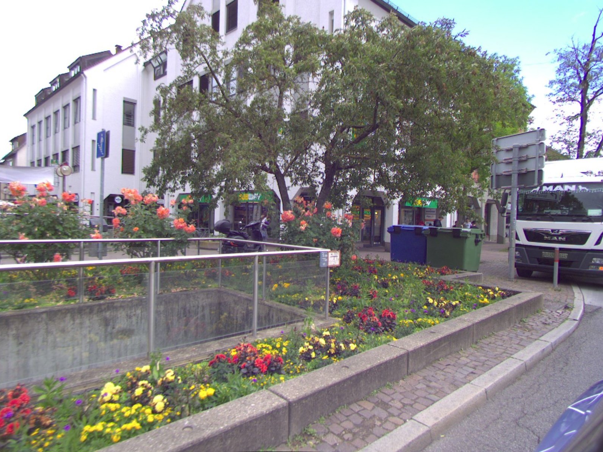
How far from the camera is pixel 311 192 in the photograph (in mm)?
9409

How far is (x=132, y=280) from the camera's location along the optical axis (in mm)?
6977

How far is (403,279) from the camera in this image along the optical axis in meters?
7.56

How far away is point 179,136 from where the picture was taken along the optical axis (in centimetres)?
1011

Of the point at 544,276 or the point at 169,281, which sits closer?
the point at 169,281

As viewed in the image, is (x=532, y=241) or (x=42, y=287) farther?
(x=532, y=241)

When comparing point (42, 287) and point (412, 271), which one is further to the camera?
point (412, 271)

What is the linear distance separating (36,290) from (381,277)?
6.15 metres

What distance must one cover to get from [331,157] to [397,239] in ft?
11.9

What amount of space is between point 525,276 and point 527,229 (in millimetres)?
1431

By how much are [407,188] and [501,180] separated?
10.6ft

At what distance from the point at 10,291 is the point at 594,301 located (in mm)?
10693

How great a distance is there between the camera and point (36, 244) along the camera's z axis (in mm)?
5647

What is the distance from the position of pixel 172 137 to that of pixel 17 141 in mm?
48936

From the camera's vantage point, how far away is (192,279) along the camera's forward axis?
7036mm

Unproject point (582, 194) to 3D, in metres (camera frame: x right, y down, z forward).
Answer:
(8.26, -0.90, 11.53)

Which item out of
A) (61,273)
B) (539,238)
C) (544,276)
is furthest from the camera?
(544,276)

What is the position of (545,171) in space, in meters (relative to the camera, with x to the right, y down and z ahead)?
(7.12, -1.53, 11.40)

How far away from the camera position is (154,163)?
876cm

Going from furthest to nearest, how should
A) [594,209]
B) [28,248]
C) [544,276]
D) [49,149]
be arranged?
1. [49,149]
2. [544,276]
3. [594,209]
4. [28,248]

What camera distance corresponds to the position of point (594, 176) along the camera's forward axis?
975cm

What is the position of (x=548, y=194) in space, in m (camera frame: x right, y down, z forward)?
(6.97, -0.85, 11.01)

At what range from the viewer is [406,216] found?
2390cm
